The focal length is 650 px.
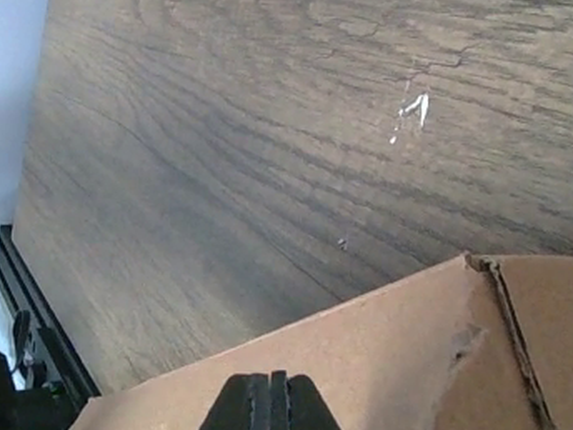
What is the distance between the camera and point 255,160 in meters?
0.32

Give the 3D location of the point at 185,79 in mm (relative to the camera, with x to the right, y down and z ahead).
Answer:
(-60, -80, 378)

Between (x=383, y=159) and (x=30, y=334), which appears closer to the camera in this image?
(x=383, y=159)

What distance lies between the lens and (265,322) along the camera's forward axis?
307 millimetres

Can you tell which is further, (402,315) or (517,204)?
(517,204)

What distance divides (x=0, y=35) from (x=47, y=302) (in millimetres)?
287

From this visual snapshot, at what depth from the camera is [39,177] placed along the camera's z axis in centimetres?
61.2

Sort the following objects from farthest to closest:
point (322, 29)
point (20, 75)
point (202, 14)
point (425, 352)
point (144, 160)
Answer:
point (20, 75), point (144, 160), point (202, 14), point (322, 29), point (425, 352)

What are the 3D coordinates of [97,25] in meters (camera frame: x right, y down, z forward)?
(-0.150, -0.150, 0.501)

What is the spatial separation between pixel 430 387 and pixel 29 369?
547mm

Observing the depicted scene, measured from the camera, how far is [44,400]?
482 millimetres

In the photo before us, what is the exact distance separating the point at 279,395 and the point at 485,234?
14.2 centimetres

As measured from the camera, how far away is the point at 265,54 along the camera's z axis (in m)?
0.31

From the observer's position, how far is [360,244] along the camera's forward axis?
25.7 cm

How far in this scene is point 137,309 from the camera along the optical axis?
0.42m

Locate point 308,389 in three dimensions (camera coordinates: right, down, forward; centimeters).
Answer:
(0.3, 2.3, 8.8)

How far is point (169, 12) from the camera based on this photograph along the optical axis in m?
0.40

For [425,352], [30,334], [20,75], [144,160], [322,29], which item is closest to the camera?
[425,352]

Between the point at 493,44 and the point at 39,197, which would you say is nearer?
the point at 493,44

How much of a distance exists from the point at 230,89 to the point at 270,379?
0.26m

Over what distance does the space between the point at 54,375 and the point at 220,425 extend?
1.606 feet

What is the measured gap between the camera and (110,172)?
0.47 meters

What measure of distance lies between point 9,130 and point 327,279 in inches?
21.47
